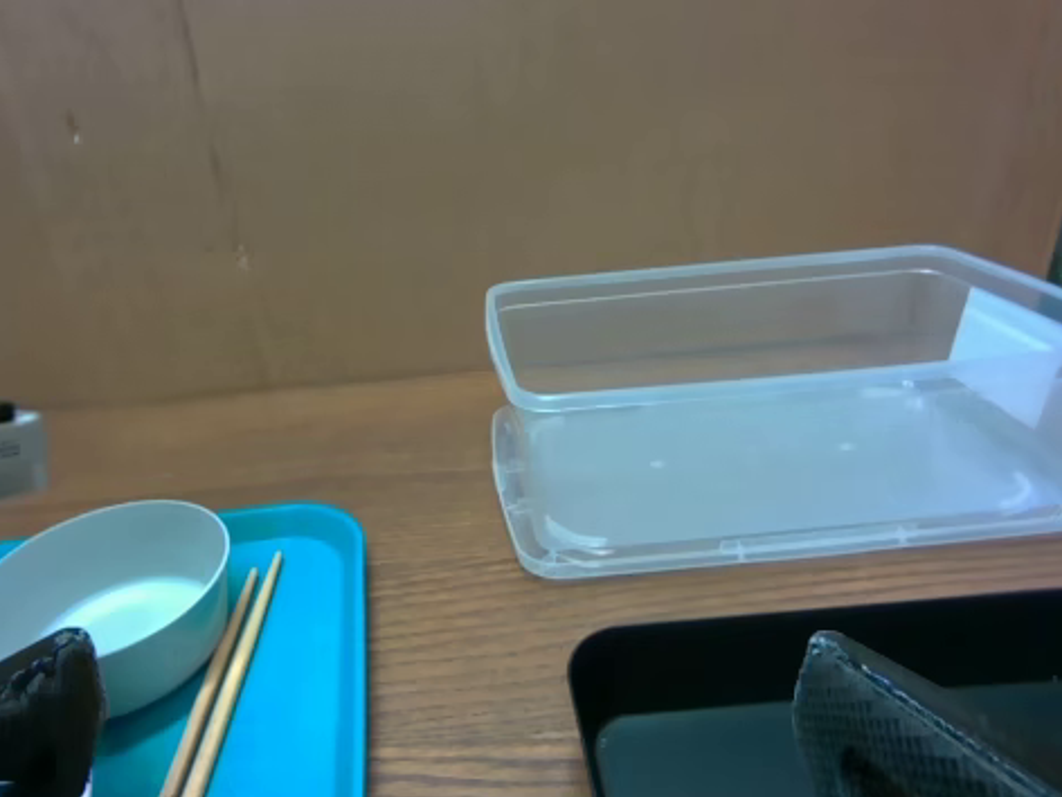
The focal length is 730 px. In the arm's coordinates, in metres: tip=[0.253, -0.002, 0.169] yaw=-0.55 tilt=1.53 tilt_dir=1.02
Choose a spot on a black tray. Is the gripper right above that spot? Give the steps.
Black tray: pixel (1054, 656)
Going straight down, the gripper lands: below the picture
Gap right in the picture ~ 0.234 m
Gap up in the picture ~ 0.150 m
Picture right, in the arm's axes = (cos(yaw), sin(yaw)) = (cos(-0.55), sin(-0.55)) = (0.853, -0.523)
Picture up, in the arm's axes = (-sin(yaw), cos(yaw)) = (0.523, 0.853)
Move = gap right * picture right + gap up * picture up = 0.234 * (0.853, -0.523) + 0.150 * (0.523, 0.853) = (0.278, 0.006) m
Goal = tip + move = (0.253, -0.002) + (0.278, 0.006) = (0.531, 0.004) m
Distance to move = sqrt(0.278**2 + 0.006**2) = 0.278 m
Lined up (within 0.02 m)? 0.278 >= 0.02, so no
